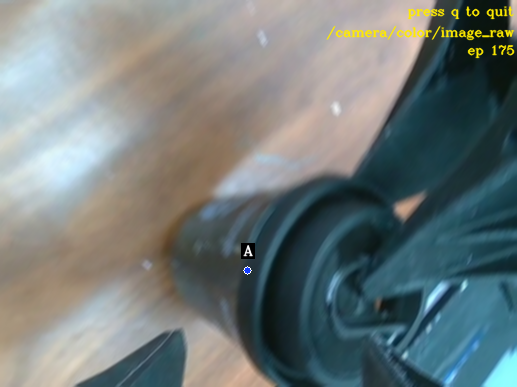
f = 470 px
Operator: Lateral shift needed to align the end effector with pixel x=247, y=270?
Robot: 0.8 cm left
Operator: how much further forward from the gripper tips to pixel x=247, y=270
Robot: approx. 2.3 cm
